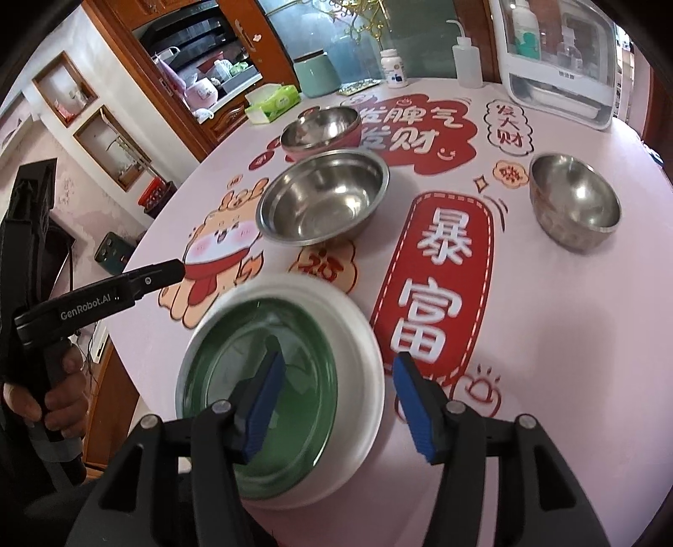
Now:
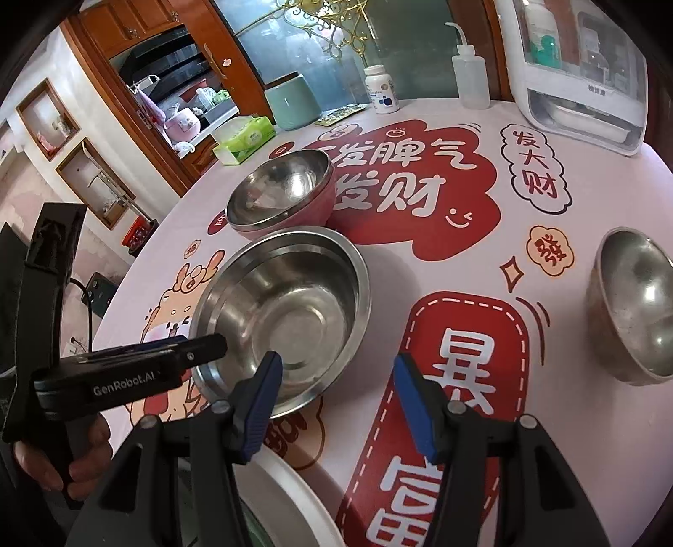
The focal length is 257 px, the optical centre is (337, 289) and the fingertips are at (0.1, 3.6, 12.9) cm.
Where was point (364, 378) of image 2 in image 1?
[384, 236]
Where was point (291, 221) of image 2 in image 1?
[332, 147]
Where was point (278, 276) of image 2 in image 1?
[322, 181]
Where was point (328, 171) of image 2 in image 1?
[357, 120]
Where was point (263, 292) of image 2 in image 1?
[310, 190]
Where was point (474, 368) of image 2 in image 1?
[456, 229]
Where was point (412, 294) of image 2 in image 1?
[414, 192]
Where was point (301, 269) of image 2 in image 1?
[340, 176]
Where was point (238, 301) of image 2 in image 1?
[292, 196]
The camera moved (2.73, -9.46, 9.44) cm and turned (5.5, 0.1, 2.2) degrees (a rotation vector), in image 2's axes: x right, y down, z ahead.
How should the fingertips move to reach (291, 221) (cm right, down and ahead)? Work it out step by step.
Match in image 1: (332, 147)
Lens distortion: too large to triangulate
Depth ≈ 21.1 cm
Right of the camera ≈ -3.9 cm
Down from the camera ≈ -5.8 cm
From the fingertips = (right, down, depth) - fingertips = (-3.9, -5.8, 21.1) - (0.1, 3.6, 12.9) = (-4.0, -9.4, 8.2) cm
Between the fingers? no
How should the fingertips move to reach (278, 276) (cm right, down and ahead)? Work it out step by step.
Match in image 1: (322, 181)
Lens distortion: too large to triangulate
Depth ≈ 22.5 cm
Right of the camera = (x - centre x) × depth / focal length = (278 - 337) × 22.5 / 257 = -5.2 cm
Down from the camera = (y - centre y) × depth / focal length = (276 - 289) × 22.5 / 257 = -1.1 cm
From the fingertips = (right, down, depth) - fingertips = (-5.2, -1.1, 22.5) - (0.1, 3.6, 12.9) = (-5.3, -4.7, 9.6) cm
Between the fingers? no
